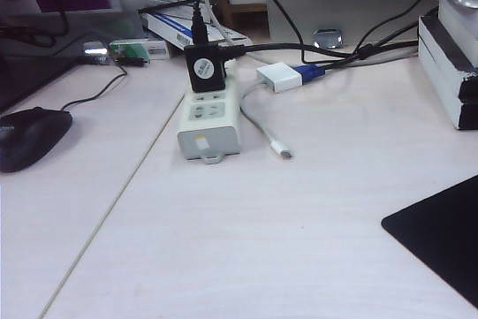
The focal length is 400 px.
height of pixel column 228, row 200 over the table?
It's 0.0 centimetres up.

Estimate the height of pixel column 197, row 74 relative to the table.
Its height is 5.5 centimetres.

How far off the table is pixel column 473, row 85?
Its height is 4.0 centimetres.

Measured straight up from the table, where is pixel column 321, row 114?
It's 0.0 centimetres up.

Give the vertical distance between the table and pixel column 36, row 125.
It's 2.5 centimetres up.

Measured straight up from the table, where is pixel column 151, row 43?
Its height is 2.6 centimetres.

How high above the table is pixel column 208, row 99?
It's 3.6 centimetres up.

